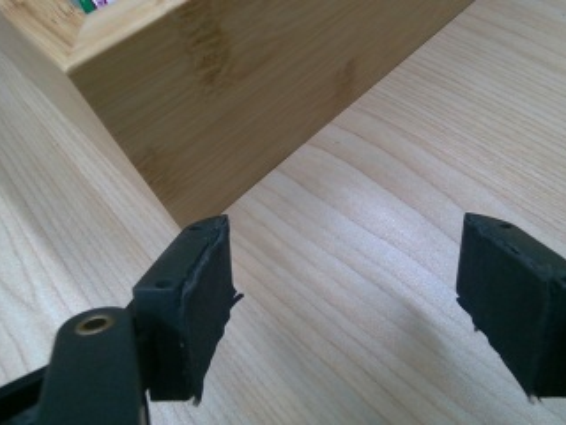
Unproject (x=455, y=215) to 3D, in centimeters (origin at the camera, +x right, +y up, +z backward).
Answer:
(6.1, -0.1, -13.2)

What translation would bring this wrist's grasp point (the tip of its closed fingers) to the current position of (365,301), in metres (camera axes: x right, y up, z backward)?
(0.009, -0.022, -0.010)

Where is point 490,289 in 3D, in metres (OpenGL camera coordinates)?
(0.043, -0.016, -0.077)

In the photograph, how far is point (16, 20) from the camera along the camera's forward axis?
87 millimetres

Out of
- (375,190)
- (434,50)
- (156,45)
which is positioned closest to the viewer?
(156,45)

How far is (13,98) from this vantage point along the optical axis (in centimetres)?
18.8

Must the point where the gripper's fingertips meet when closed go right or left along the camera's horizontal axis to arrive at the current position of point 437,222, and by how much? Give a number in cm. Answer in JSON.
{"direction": "right", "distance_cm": 3.7}

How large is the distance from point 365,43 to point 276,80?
0.151 feet

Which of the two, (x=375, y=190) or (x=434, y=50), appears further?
(x=434, y=50)

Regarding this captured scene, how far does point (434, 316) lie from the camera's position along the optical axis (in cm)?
11.6

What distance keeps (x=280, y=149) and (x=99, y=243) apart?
0.241ft

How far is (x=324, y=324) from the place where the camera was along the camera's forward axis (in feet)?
0.391

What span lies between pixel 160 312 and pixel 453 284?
0.308 feet

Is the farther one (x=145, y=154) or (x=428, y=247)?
(x=428, y=247)

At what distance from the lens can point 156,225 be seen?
144 mm

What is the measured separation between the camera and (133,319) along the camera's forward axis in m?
0.065

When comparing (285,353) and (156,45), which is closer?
(156,45)

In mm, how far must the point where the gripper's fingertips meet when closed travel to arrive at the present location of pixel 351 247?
21

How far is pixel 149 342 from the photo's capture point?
0.215 ft

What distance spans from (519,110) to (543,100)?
1.3cm

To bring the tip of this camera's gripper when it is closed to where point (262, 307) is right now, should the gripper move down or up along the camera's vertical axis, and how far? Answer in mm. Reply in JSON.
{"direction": "down", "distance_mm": 24}

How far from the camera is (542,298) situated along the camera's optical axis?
62mm

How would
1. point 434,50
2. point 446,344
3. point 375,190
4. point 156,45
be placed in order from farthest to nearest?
point 434,50 → point 375,190 → point 446,344 → point 156,45

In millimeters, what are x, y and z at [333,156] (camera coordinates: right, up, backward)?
(20, 22, -151)

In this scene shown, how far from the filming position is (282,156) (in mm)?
150

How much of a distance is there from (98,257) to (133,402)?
0.341 ft
